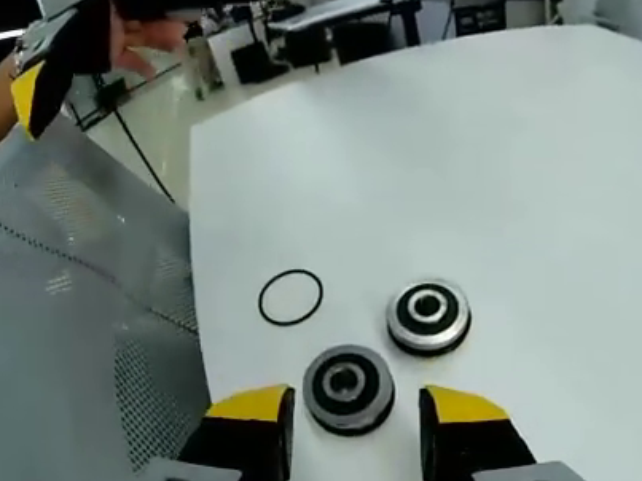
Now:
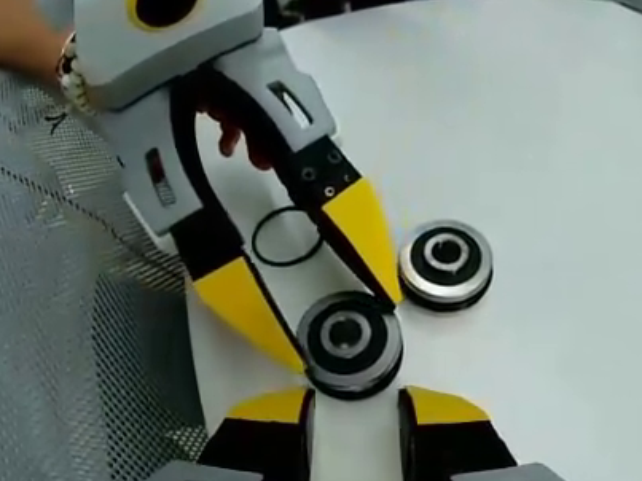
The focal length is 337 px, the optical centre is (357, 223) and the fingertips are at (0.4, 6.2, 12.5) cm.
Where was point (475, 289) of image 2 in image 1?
[456, 334]
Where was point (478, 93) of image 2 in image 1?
[457, 144]
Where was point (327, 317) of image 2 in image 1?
[327, 368]
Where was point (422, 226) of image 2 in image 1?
[407, 284]
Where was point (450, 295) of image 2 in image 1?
[433, 342]
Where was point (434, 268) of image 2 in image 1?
[417, 321]
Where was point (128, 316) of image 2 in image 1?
[146, 373]
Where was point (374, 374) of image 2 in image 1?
[370, 413]
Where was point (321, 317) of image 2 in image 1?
[322, 369]
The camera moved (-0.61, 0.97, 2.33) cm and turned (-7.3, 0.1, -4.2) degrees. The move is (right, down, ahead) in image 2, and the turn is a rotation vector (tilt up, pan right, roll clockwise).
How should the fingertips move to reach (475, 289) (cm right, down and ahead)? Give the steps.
Same point in image 1: (456, 334)
Lens distortion: small
Corrected for the turn = (456, 334) rotated by (7.3, -0.1, 4.2) degrees = (445, 295)
Disparity in x = 445 − 475 = -30 px
Pixels from centre = 445 − 357 = 88 px
Depth = (focal length × move right − pixels from centre × move ahead) ÷ disparity = (337 × (-0.61) − 88 × 2.33) ÷ (-30) = (-205.57 − 205.04) ÷ (-30) = -410.61 ÷ (-30) = 13.7 cm
Right of the camera ≈ 5.1 cm
Down from the camera ≈ 2.8 cm
From the fingertips = (right, down, depth) − fingertips = (5.1, 2.8, 13.7) − (0.4, 6.2, 12.5) = (4.7, -3.4, 1.2) cm
Would closing now pinch that exact spot? no
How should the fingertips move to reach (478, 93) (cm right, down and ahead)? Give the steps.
Same point in image 1: (457, 144)
Lens distortion: too large to triangulate
Estimated depth ≈ 26.3 cm
Right of the camera ≈ 10.4 cm
Down from the camera ≈ -11.3 cm
From the fingertips = (right, down, depth) − fingertips = (10.4, -11.3, 26.3) − (0.4, 6.2, 12.5) = (10.0, -17.5, 13.8) cm
Would closing now pinch that exact spot? no
